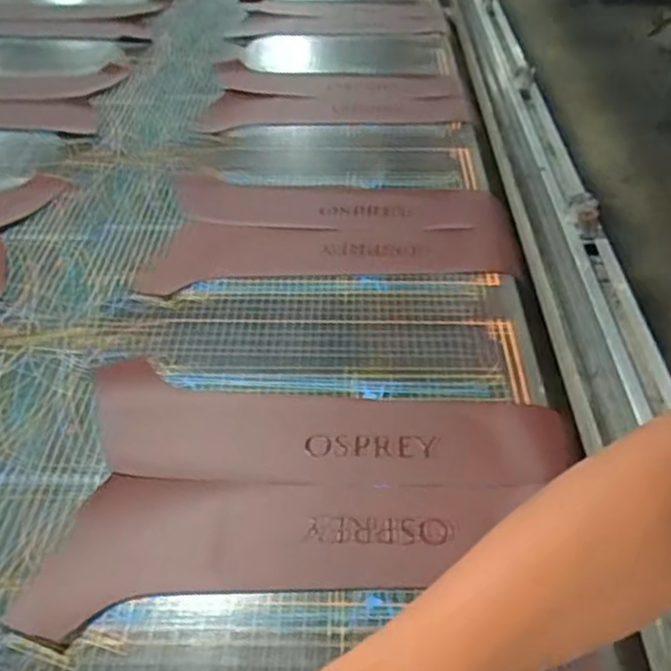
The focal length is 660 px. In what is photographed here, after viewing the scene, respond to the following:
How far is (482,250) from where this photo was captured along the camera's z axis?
0.863 meters

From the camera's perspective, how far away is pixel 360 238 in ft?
2.774

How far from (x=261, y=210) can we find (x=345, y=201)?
0.117 metres

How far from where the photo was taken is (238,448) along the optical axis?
626 millimetres

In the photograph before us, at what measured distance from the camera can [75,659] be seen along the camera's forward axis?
1.663 ft

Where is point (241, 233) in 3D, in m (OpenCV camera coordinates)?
(-0.126, -0.136, 0.872)

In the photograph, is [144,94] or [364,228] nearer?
[364,228]

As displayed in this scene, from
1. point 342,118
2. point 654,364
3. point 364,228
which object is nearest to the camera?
point 654,364

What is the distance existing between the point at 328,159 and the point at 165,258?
0.311 m

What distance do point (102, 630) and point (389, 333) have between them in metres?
0.402

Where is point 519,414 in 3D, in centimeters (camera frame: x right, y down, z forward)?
(18.3, 7.8, 65.4)

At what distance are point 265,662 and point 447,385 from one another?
317 millimetres

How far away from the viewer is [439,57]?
1.293 meters

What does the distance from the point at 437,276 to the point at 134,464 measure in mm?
412

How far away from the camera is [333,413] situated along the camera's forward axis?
65.2 centimetres

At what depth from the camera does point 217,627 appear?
1.698 feet

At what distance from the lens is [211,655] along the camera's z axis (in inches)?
19.92

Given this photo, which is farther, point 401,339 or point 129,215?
point 129,215

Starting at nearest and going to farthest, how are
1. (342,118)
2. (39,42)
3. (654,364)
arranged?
(654,364)
(342,118)
(39,42)

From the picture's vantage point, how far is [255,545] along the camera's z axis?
1.864 ft

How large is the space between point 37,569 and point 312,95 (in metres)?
0.903

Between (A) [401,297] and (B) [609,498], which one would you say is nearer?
(B) [609,498]

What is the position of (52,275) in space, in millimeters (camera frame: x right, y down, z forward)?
(-351, -75, 814)
